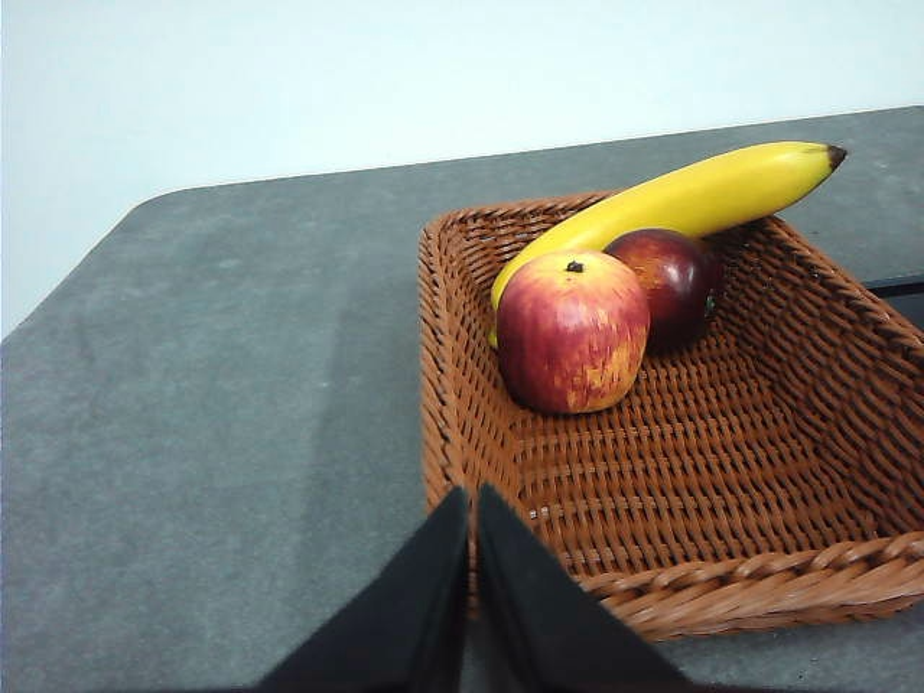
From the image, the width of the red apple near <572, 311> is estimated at 66 millimeters.
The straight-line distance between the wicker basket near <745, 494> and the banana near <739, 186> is 160 millimeters.
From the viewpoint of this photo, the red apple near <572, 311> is 274 millimeters away.
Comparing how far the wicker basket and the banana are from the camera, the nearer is the wicker basket.
